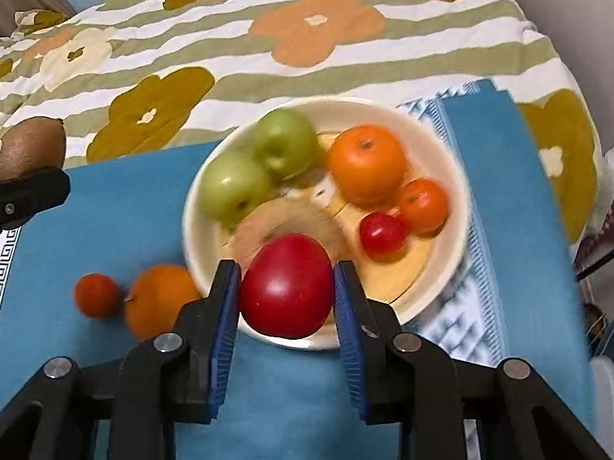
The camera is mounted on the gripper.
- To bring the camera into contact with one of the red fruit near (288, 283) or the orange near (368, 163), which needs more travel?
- the orange
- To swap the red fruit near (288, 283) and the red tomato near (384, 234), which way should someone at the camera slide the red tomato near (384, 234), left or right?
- left
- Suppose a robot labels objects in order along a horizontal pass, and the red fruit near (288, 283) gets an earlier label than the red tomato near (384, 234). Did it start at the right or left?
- left
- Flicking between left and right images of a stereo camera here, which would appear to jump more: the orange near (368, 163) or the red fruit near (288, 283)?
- the red fruit
